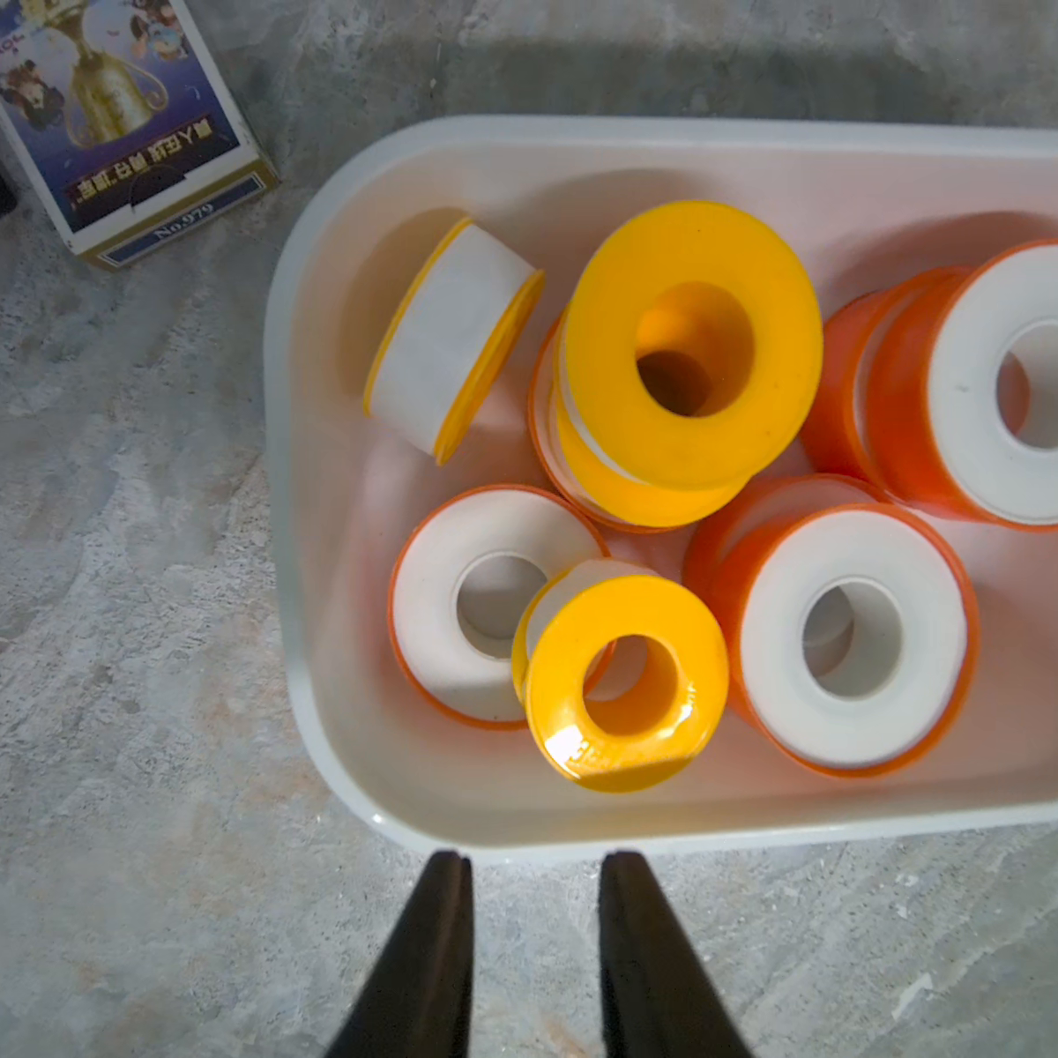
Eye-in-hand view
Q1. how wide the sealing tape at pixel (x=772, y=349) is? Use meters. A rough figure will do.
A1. Best guess: 0.06 m.

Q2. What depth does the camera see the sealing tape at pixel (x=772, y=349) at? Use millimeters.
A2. 148 mm from the camera.

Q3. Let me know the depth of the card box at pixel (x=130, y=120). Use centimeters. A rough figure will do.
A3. I'd estimate 17 cm.

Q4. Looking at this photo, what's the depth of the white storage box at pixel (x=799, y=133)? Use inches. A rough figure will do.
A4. Its depth is about 6 in.

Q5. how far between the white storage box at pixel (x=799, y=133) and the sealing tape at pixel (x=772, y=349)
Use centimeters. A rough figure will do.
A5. 5 cm

